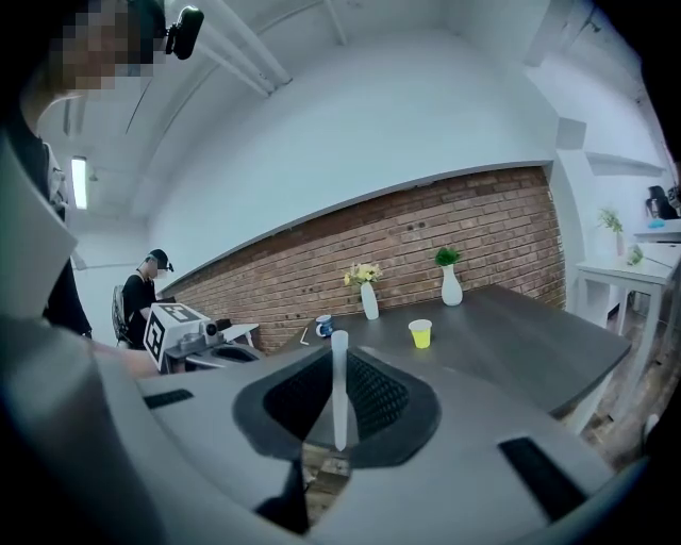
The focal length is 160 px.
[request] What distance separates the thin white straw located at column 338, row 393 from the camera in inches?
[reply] 4.1 inches
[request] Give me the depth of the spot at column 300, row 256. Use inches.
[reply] 44.7 inches
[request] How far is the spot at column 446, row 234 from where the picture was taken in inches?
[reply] 32.8 inches
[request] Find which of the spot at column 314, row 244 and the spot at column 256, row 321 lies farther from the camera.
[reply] The spot at column 256, row 321
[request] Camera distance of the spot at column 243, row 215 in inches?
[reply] 43.5 inches
